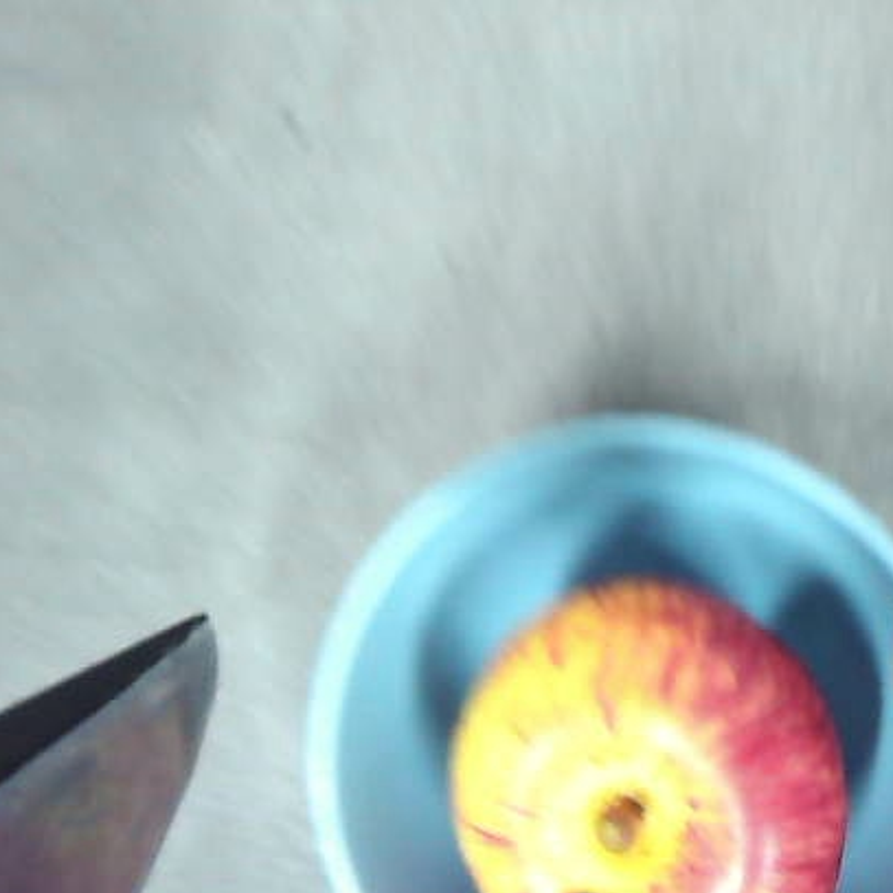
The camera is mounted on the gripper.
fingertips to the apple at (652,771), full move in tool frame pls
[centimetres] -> The TCP reaches the apple at (652,771) after a tool-frame translation of 1.4 cm right, 3.9 cm down and 2.2 cm forward.
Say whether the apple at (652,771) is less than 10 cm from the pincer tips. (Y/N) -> Y
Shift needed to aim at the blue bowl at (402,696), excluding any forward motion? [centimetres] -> 3.5 cm left and 5.1 cm down should do it.
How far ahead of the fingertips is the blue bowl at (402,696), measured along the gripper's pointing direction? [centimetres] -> The blue bowl at (402,696): 6.0 cm.
